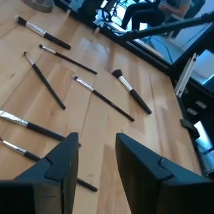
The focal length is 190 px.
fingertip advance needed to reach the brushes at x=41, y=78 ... 9.9 in
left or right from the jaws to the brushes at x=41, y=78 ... left
